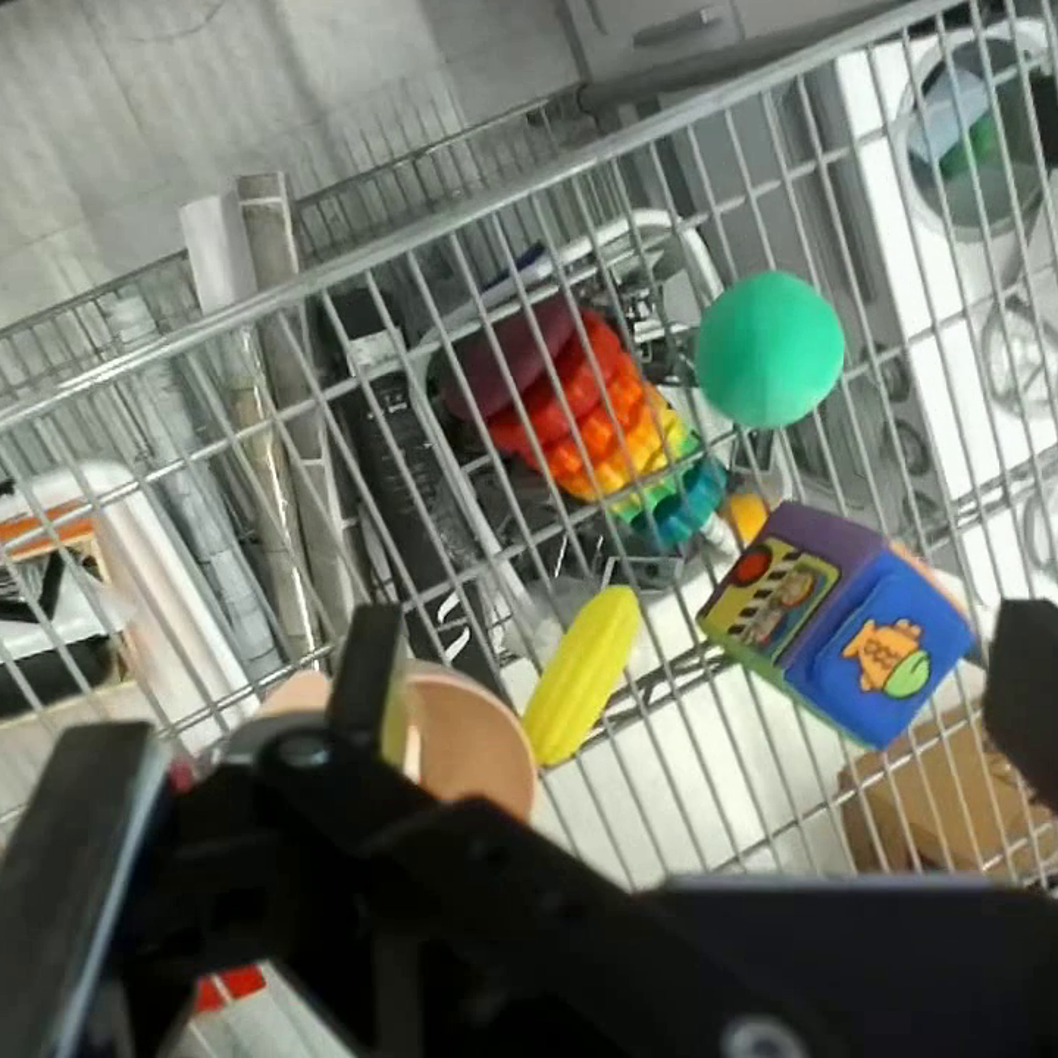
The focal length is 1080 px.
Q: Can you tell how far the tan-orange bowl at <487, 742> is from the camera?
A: 18.7 in.
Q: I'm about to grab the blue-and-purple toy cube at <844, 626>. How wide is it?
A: 3.2 in.
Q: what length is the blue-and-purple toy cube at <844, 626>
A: 4.4 in.
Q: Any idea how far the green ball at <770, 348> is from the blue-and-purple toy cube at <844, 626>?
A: 5.1 in.
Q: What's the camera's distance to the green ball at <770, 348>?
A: 19.0 in.
